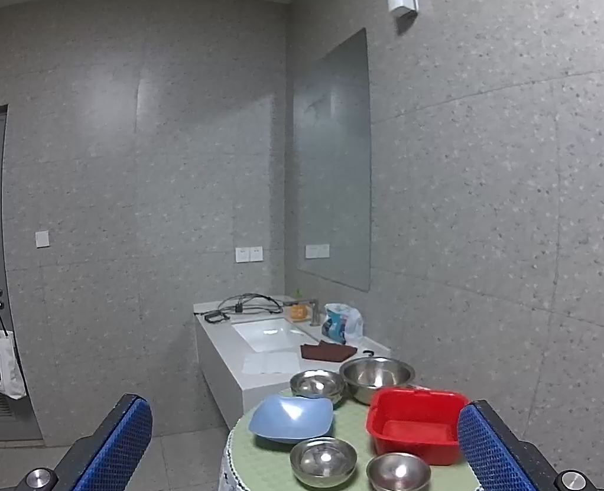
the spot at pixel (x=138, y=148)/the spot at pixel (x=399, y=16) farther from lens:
spot at pixel (x=138, y=148)
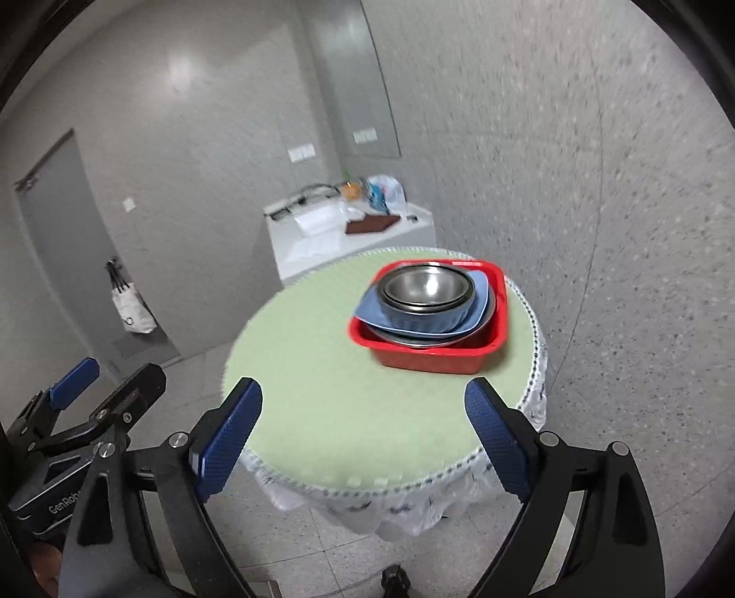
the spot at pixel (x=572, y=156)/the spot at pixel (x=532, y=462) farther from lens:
spot at pixel (x=572, y=156)
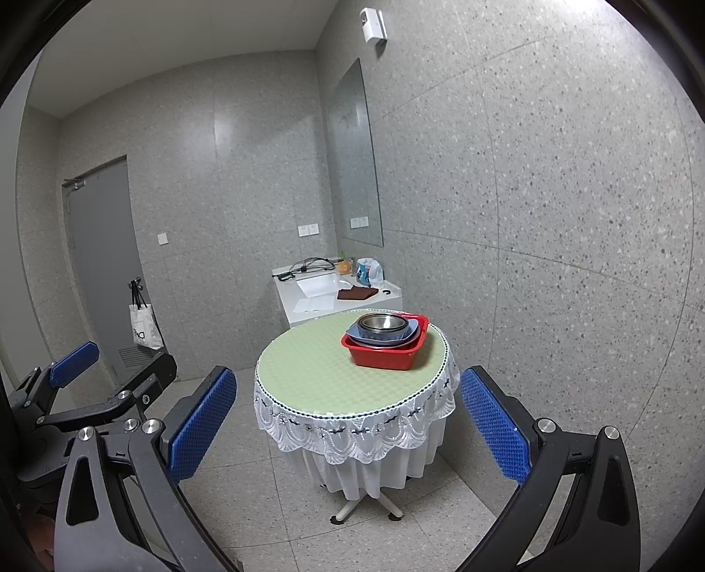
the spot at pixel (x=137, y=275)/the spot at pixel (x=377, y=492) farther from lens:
spot at pixel (x=137, y=275)
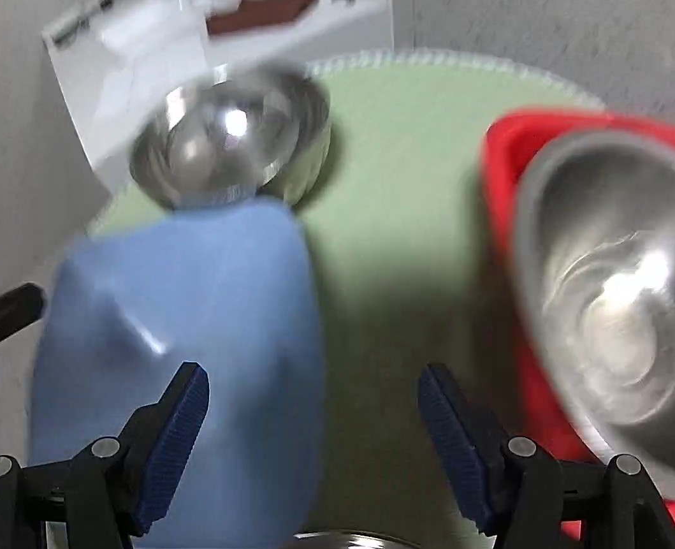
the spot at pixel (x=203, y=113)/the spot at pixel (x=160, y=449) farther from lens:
spot at pixel (x=203, y=113)
